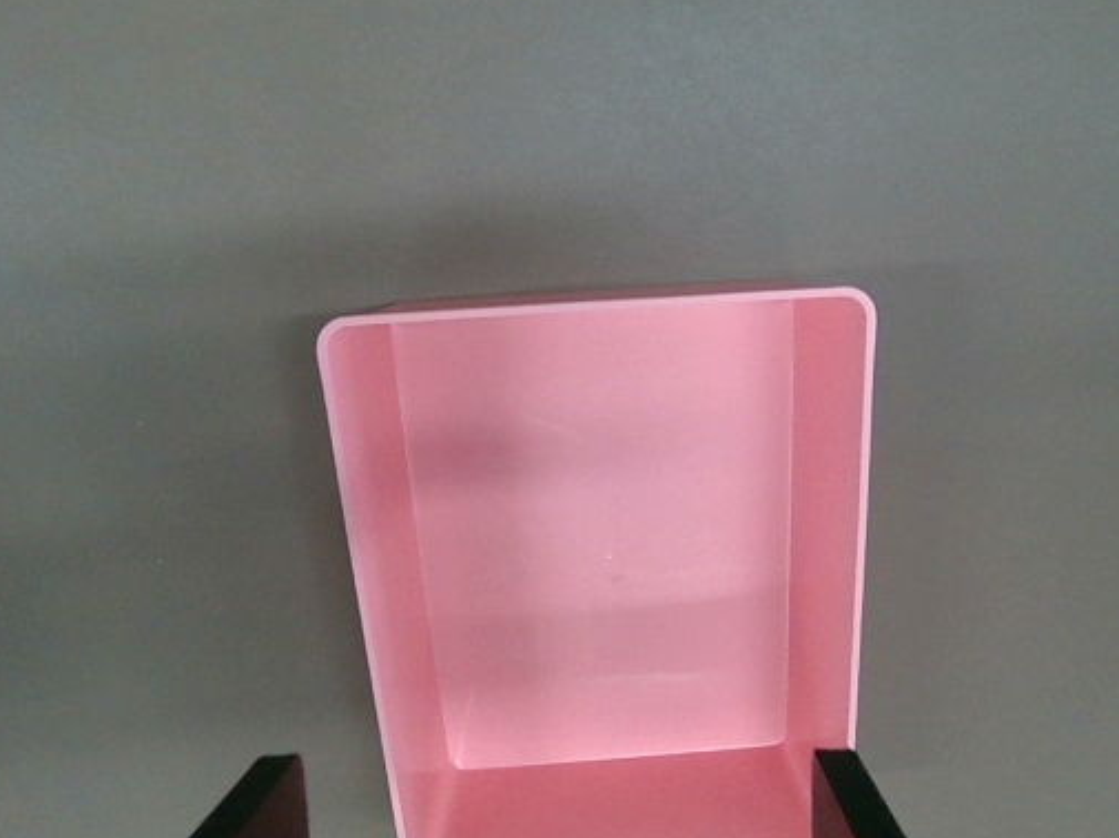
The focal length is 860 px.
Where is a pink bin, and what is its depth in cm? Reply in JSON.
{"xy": [603, 493], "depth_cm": 49.5}
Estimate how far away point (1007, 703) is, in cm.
55.6
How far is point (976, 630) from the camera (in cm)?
53.7
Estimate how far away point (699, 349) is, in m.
0.470
